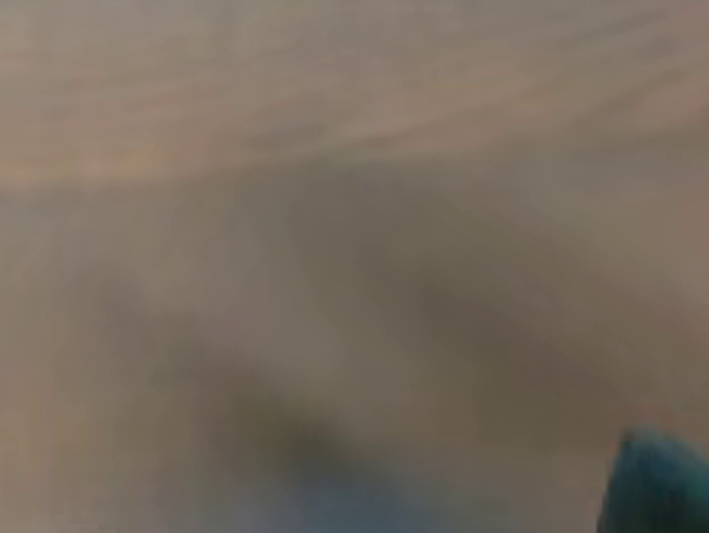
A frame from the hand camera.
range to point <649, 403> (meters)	0.34
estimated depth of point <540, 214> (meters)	0.38
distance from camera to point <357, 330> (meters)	0.35
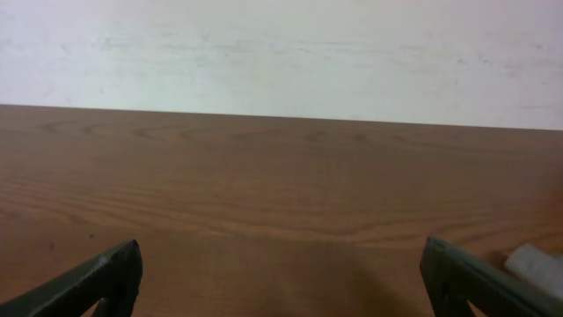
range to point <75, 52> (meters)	0.59
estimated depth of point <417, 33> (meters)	0.49
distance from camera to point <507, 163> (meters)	0.46
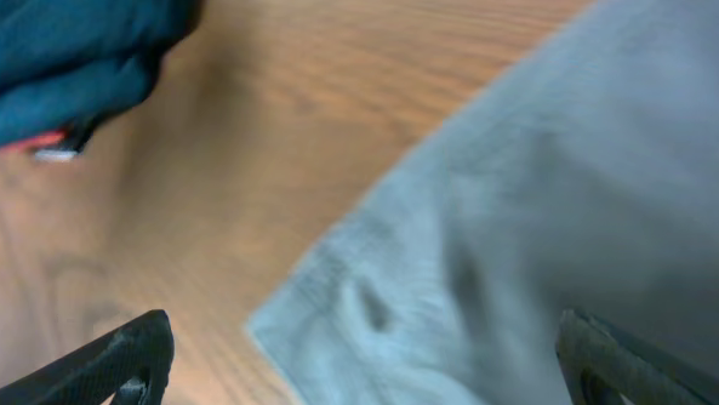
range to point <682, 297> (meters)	0.14
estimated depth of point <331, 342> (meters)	0.21
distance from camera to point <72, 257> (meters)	0.35
